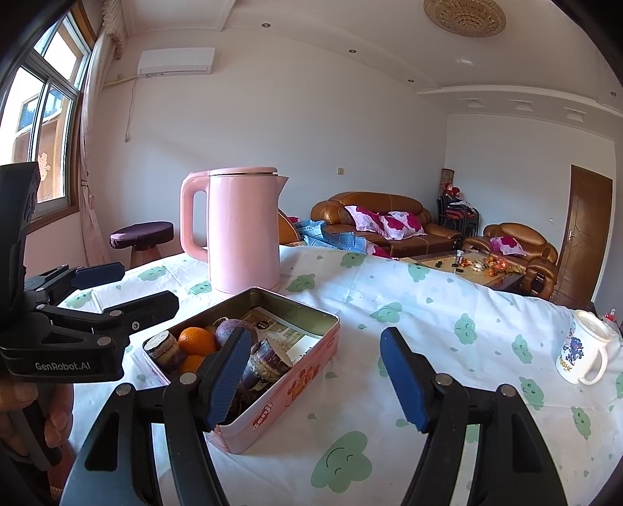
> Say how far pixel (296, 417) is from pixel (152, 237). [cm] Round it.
192
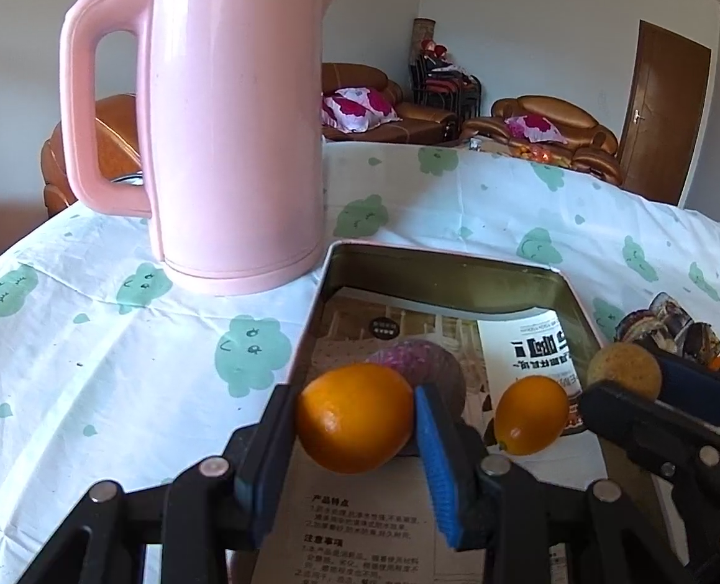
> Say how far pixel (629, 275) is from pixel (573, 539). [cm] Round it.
37
